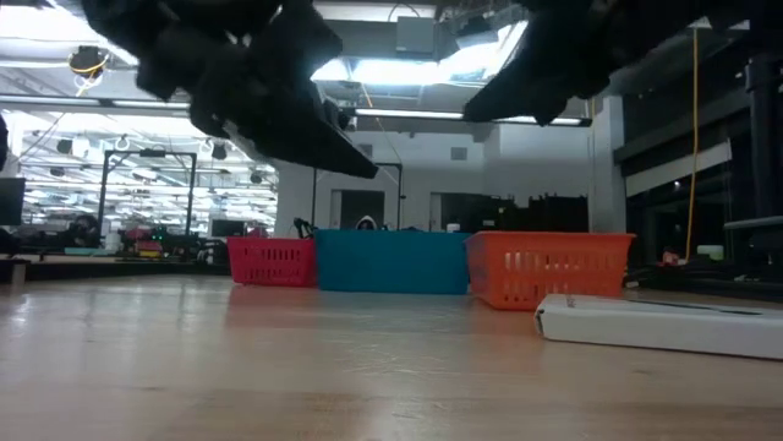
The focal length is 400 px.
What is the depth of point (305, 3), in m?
0.296
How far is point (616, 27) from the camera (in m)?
0.262
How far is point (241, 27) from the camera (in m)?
0.339
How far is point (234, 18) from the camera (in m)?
0.331
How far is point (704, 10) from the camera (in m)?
0.274
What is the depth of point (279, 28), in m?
0.297
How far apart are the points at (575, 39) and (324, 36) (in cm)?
18.0
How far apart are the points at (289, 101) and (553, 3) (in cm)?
20.7
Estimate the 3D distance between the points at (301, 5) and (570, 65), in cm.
19.4
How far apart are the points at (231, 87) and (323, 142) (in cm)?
8.3
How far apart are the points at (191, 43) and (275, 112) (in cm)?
10.0
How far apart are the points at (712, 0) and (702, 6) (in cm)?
0.8
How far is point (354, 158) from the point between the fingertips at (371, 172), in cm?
1.7
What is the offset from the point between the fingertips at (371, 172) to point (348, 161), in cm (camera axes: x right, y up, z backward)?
-1.7, 0.8, 0.6
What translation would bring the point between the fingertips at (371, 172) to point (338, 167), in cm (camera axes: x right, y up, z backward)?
-2.5, 0.3, 0.5
